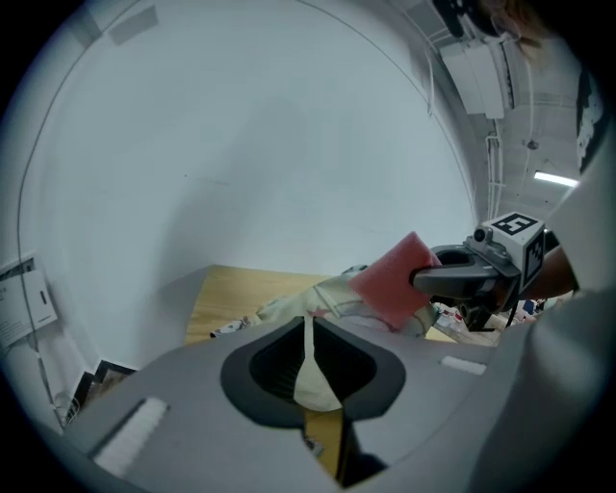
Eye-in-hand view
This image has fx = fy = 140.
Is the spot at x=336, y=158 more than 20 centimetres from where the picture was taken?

Yes.

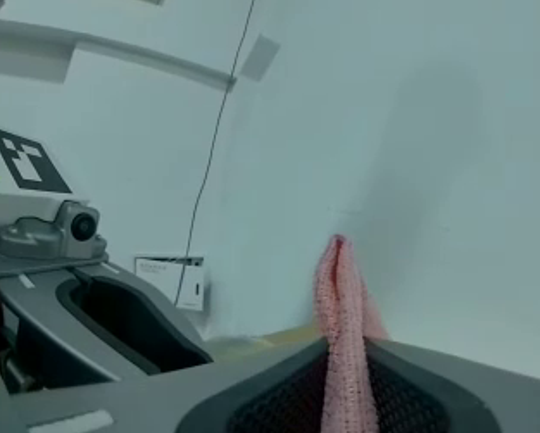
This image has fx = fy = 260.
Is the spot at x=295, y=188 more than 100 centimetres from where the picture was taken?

No.

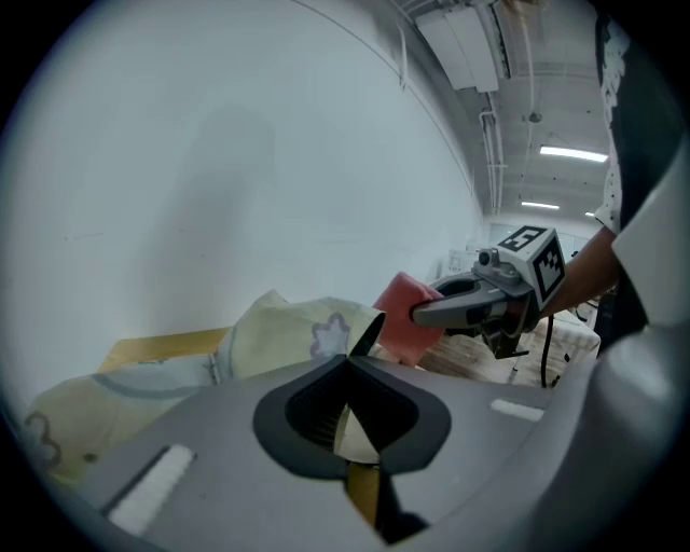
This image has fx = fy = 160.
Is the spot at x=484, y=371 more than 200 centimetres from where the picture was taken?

No.

